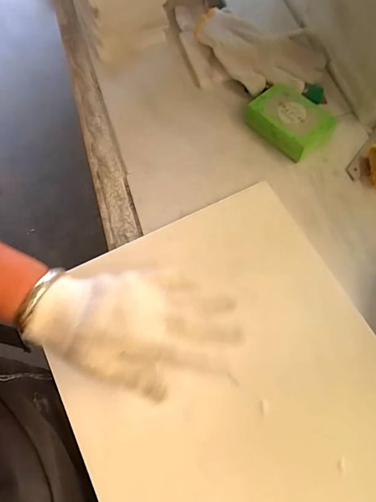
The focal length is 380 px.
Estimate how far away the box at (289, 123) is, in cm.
46.4
